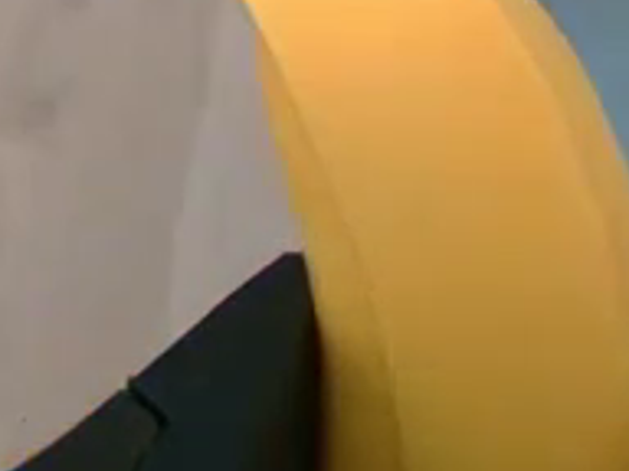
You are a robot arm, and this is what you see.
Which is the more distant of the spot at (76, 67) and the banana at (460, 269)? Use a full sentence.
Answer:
Between the spot at (76, 67) and the banana at (460, 269), the one lying at greater depth is the spot at (76, 67).
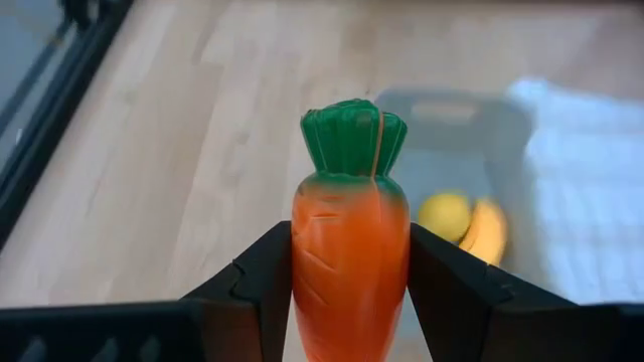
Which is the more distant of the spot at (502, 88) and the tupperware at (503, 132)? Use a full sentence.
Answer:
Between the spot at (502, 88) and the tupperware at (503, 132), the one lying at greater depth is the spot at (502, 88).
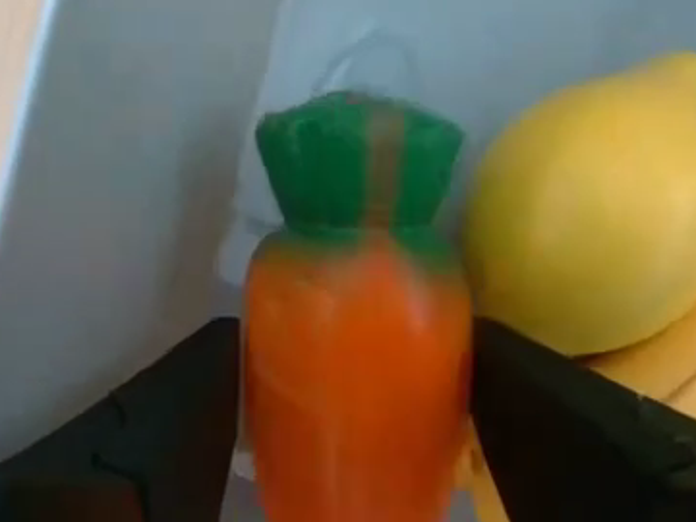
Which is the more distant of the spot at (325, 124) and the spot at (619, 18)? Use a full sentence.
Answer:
Between the spot at (325, 124) and the spot at (619, 18), the one lying at greater depth is the spot at (619, 18).
